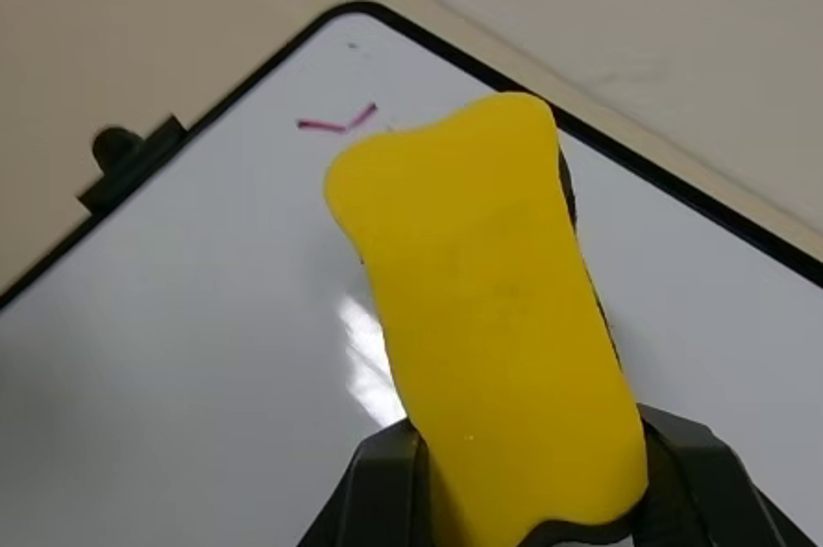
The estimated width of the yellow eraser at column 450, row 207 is 2.9 cm.
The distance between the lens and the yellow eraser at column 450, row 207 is 10.4 cm.
